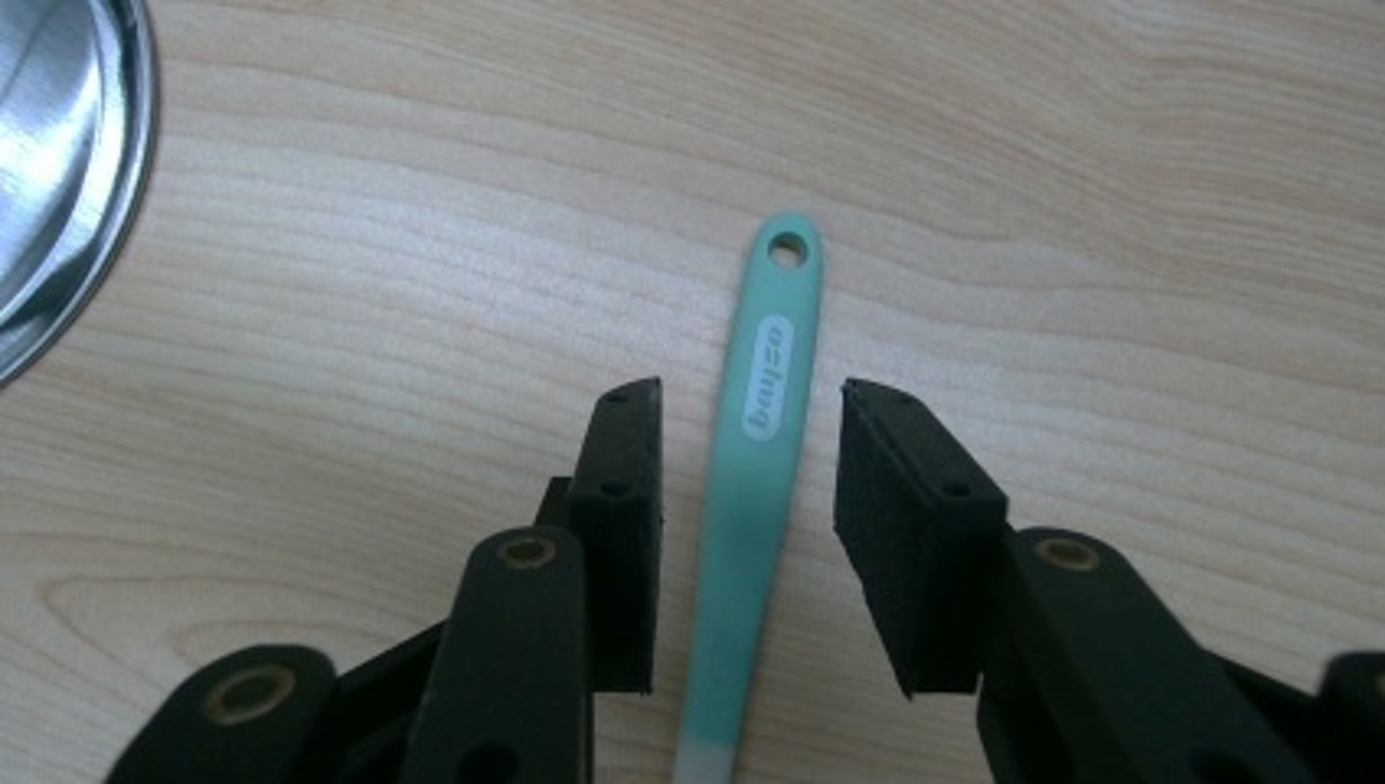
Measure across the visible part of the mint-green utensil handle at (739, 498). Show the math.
Actual span ≈ 1.6 cm
Edge pixels: (708, 493), (789, 507)
Span in the image = √((789 - 708)² + (507 - 493)²) = 82 px
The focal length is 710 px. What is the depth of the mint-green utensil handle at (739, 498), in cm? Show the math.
Depth = focal length × actual span / span in the image = 710 × 1.6 / 82 = 13.9 cm
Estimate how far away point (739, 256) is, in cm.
15.0
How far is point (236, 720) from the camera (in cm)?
5.3
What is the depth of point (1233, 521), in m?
0.15
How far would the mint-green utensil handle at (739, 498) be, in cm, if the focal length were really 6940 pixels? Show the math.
Depth = focal length × actual span / span in the image = 6940 × 1.6 / 82 = 135.4 cm
